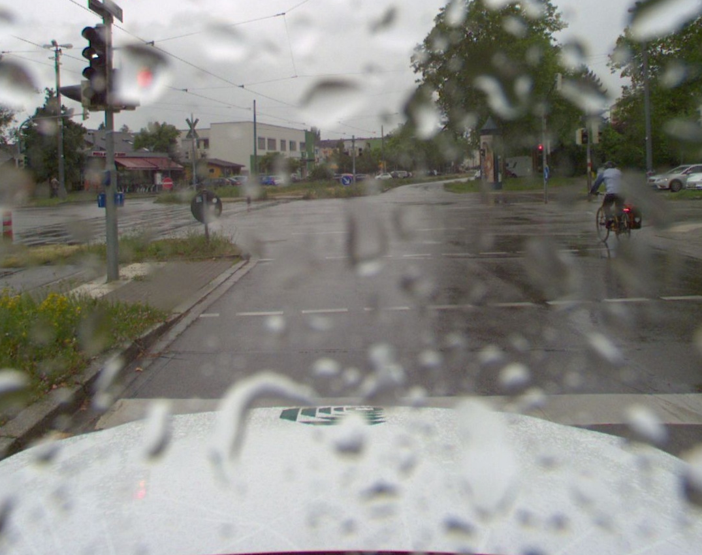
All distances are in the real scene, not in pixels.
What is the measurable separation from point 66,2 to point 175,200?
3131 centimetres

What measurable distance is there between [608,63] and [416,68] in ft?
57.8

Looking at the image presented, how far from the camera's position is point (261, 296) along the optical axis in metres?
7.83

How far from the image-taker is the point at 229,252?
36.5 feet

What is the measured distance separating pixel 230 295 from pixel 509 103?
4869cm

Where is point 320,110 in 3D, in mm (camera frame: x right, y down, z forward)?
(-1767, -9343, 34862)

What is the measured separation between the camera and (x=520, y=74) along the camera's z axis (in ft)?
158

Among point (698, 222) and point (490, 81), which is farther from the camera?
point (490, 81)

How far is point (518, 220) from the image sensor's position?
17765 mm

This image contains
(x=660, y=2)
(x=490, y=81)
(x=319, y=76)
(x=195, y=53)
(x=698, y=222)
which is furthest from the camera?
(x=490, y=81)

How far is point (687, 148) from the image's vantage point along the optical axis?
50841 mm

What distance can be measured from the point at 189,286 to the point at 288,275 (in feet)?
5.12

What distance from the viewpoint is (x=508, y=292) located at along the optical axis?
7.96 meters

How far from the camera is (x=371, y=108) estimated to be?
3493 cm

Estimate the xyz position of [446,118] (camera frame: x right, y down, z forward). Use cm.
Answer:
(852, -1420, 5610)

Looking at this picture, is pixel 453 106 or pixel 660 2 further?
pixel 453 106

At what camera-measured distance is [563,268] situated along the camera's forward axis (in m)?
9.65

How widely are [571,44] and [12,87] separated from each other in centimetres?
5719

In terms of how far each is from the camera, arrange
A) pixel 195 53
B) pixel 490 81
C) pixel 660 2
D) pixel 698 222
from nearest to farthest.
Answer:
pixel 195 53 → pixel 660 2 → pixel 698 222 → pixel 490 81

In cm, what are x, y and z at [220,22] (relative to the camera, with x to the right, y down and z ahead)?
(-192, -366, 873)

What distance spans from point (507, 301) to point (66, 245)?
31.9ft

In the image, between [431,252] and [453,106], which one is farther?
[453,106]

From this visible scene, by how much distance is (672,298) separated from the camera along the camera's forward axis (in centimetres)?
753
